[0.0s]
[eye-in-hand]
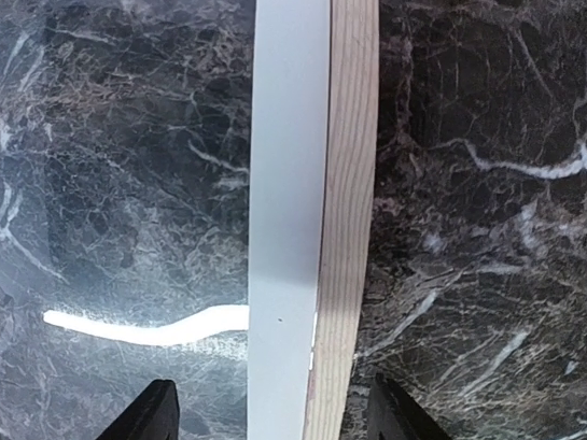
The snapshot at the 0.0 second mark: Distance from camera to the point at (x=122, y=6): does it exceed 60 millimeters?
Yes.
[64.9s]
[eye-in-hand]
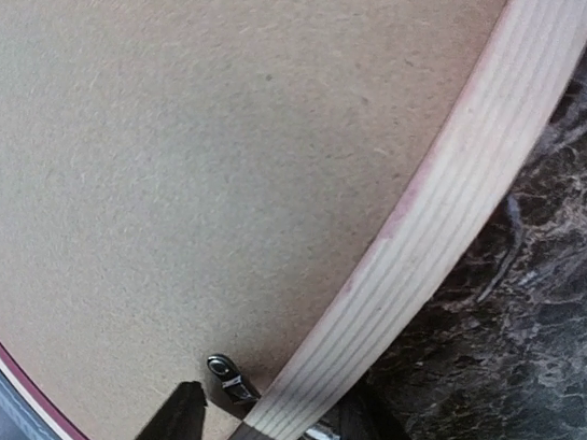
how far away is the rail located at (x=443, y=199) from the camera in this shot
58 millimeters.
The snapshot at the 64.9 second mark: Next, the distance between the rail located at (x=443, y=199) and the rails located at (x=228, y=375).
79 millimeters.
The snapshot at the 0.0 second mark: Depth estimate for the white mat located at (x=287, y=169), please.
131 millimeters.
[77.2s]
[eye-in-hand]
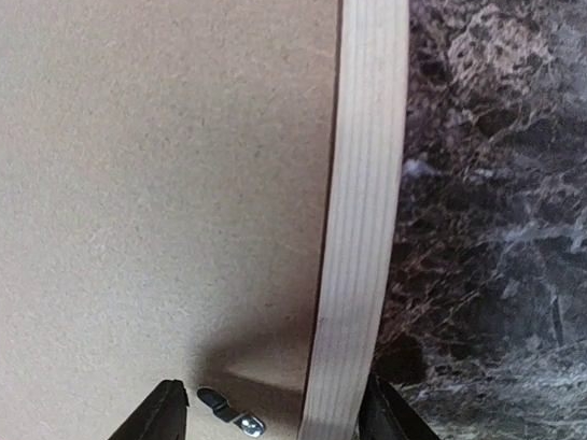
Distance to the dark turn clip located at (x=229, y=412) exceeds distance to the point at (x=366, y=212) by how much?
30 millimeters.
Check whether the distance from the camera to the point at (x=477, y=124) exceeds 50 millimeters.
Yes.
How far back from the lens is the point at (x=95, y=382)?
122 millimeters.
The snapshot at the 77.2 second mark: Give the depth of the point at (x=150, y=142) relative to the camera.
101 millimeters.
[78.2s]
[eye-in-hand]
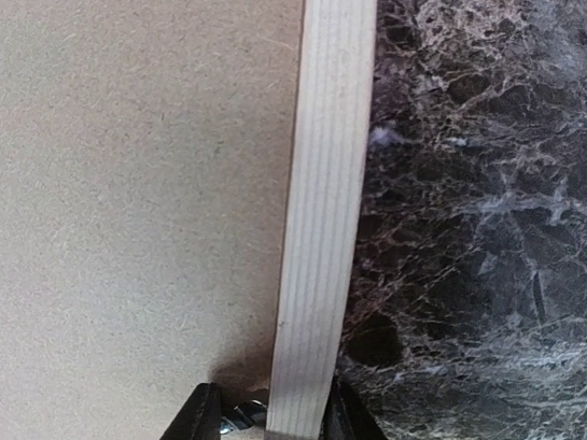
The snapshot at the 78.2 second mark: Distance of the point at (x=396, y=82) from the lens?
83 millimeters.
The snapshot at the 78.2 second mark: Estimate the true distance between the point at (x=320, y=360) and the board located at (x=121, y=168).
70 millimeters.
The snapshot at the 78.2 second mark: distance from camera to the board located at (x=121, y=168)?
90 millimeters.
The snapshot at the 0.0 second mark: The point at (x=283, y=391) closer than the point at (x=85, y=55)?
No.
